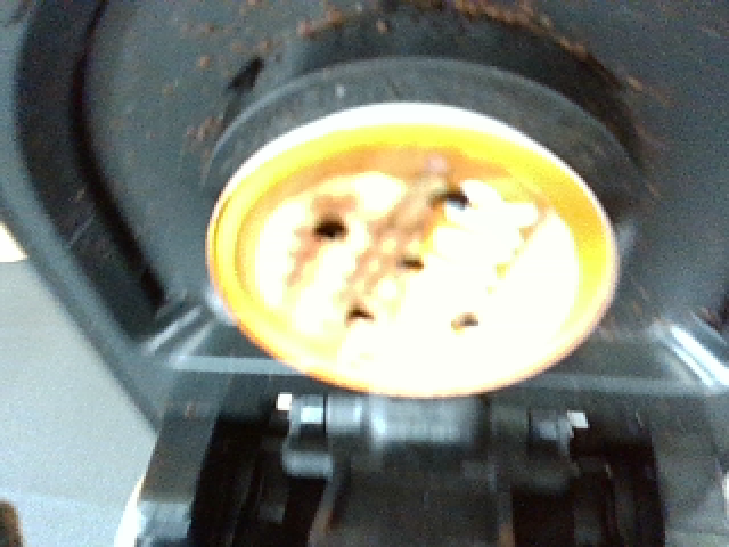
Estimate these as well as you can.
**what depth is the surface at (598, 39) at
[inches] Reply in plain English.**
The surface at (598, 39) lies at roughly 3 inches from the camera.

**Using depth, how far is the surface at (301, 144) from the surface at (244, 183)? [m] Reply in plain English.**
The Euclidean distance from the surface at (301, 144) to the surface at (244, 183) measures 0.01 meters.

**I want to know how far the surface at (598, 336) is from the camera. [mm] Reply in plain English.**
The depth of the surface at (598, 336) is 118 millimeters.

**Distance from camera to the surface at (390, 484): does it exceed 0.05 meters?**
Yes.

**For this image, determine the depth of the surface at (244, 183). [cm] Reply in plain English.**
The surface at (244, 183) is at a depth of 8 centimeters.

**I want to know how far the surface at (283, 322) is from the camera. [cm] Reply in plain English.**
Looking through the camera, the surface at (283, 322) is about 10 centimeters away.

